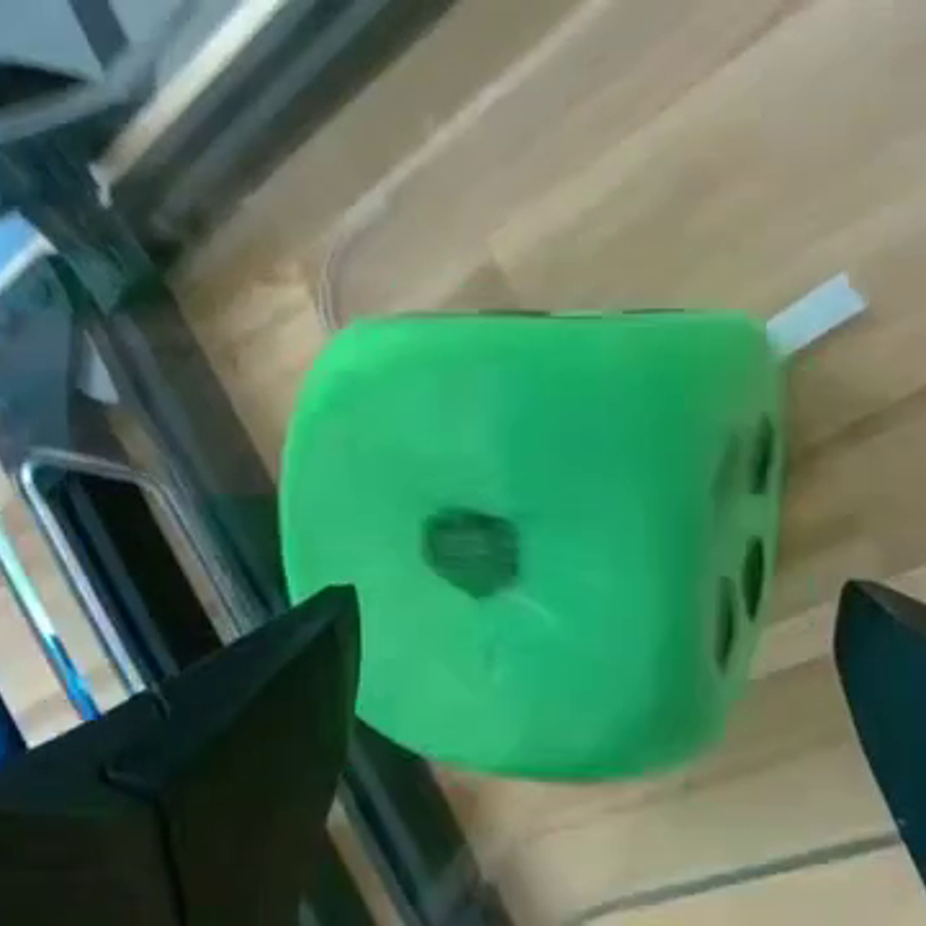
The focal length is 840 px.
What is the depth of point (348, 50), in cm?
21.7
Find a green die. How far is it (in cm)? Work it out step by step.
Location: (533, 479)
Endpoints: (532, 317), (532, 775)
Apparent size = 775 − 317 = 458 px
Real size ≈ 7.7 cm
Distance from the camera = focal length × real size ÷ apparent size = 840 × 7.7 ÷ 458 = 14.1 cm
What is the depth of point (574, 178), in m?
0.201
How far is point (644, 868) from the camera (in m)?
0.236
